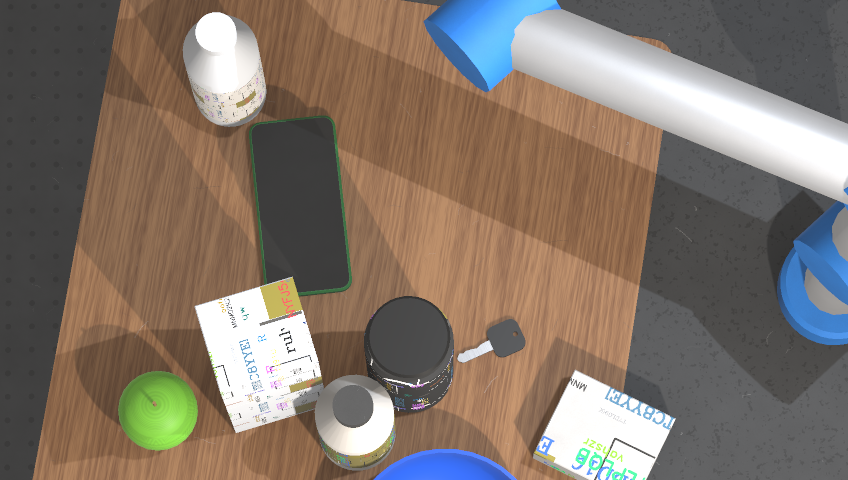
Depth estimate for the box at pixel 261,354, please. Answer in a sentence.
Its depth is about 2.54 meters.

Is it the phone at pixel 300,204 or the surface at 29,432 that's farther from the camera? Answer in a sentence.
I think the surface at 29,432.

Give me the depth of the surface at 413,410. Tell me briefly.
Close to 2.72 meters.

How far are the jar at pixel 410,352 and the box at pixel 261,354 from each other? Tell me briefly.
Estimated: 0.12 meters.

Checking: how far is the bottle at pixel 224,69 from the phone at pixel 300,204? Tell me briefly.
Approximately 0.16 meters.

